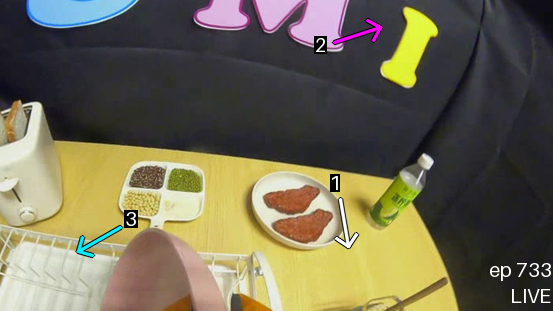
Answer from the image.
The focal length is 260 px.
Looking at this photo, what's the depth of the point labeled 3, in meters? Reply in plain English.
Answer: Depth: 0.287m.
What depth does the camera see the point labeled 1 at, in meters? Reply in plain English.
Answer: 0.483m from the camera.
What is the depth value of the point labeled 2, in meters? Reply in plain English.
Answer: 0.580m, roughly.
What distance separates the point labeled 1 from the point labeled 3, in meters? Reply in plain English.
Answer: approx 0.497m
